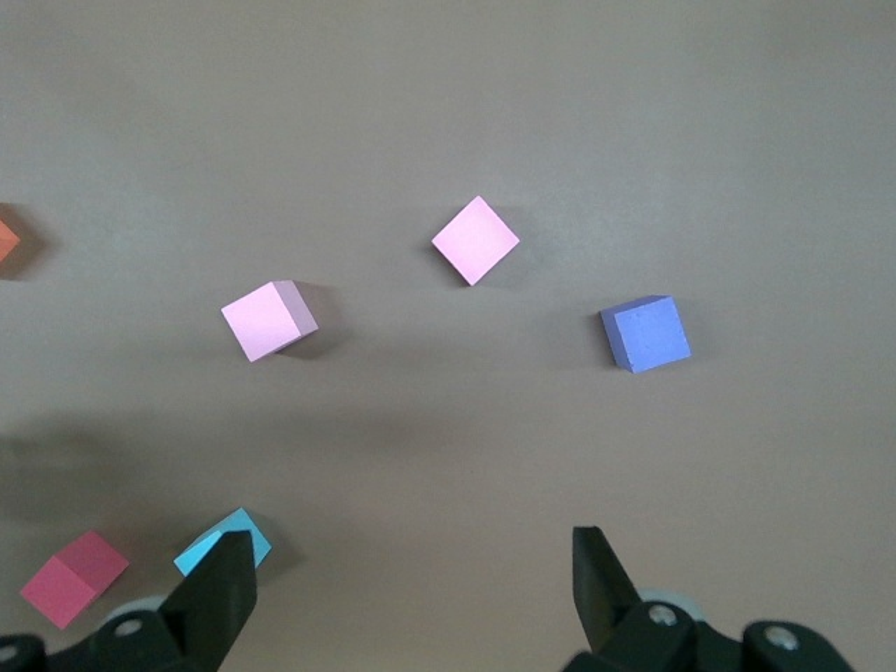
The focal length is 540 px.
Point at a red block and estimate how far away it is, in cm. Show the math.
Pixel: (86, 567)
Edge pixels: (53, 556), (95, 598)
Apparent span = sqrt((95 - 53)**2 + (598 - 556)**2) = 59 px
Actual span ~ 6.1 cm
Distance = focal length * actual span / apparent span = 540 * 6.1 / 59 = 55.8 cm
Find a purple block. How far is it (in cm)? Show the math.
Pixel: (646, 329)
Edge pixels: (610, 344), (681, 322)
Apparent span = sqrt((681 - 610)**2 + (344 - 322)**2) = 74 px
Actual span ~ 7.0 cm
Distance = focal length * actual span / apparent span = 540 * 7.0 / 74 = 51.1 cm
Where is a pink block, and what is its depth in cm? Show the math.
Pixel: (473, 241)
Edge pixels: (451, 262), (499, 218)
Apparent span = sqrt((499 - 451)**2 + (262 - 218)**2) = 65 px
Actual span ~ 6.0 cm
Distance = focal length * actual span / apparent span = 540 * 6.0 / 65 = 49.8 cm
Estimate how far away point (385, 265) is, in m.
0.573
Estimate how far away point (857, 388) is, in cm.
56.7
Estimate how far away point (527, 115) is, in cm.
54.9
